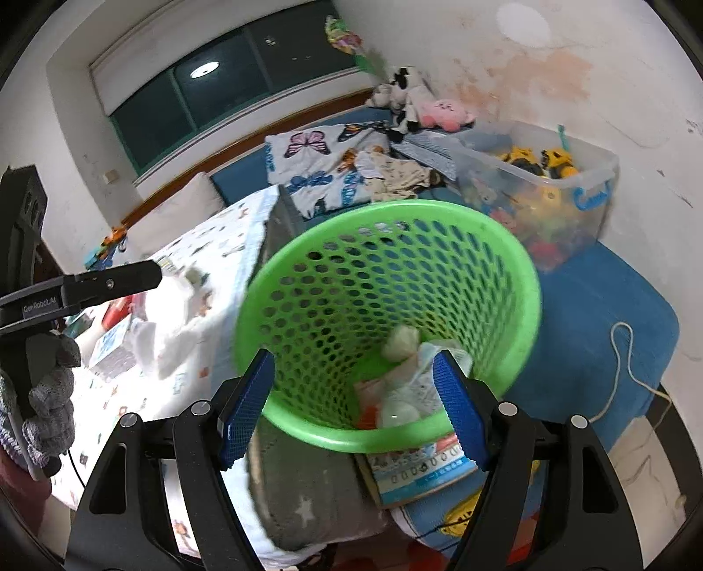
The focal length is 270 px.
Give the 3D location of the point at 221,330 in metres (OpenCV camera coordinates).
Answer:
(-0.139, 0.050, 0.258)

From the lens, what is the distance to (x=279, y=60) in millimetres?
1480

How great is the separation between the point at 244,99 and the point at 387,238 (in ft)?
6.771

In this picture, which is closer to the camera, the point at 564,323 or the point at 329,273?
the point at 329,273

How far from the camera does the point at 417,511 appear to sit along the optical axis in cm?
26.4

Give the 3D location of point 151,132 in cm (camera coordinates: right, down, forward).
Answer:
(-167.9, -125.2, 150.9)

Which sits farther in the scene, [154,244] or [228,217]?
[154,244]

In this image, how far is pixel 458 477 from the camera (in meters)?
0.266

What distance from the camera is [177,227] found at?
1.122 metres

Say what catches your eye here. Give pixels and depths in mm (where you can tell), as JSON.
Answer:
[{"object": "green mesh basket", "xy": [308, 281]}, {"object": "book", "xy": [422, 479], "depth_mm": 282}, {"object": "blue mat", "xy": [593, 308]}, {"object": "white cord", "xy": [629, 357]}]

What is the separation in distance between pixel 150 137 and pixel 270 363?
251.2 cm

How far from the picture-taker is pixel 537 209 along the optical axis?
45.4cm

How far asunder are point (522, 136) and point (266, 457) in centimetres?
97.1

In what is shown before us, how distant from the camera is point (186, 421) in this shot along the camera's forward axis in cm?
6.2

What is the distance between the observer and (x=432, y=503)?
0.268 m

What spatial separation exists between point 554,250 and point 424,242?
39.0cm

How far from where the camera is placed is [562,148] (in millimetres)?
495

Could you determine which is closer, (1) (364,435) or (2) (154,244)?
(1) (364,435)
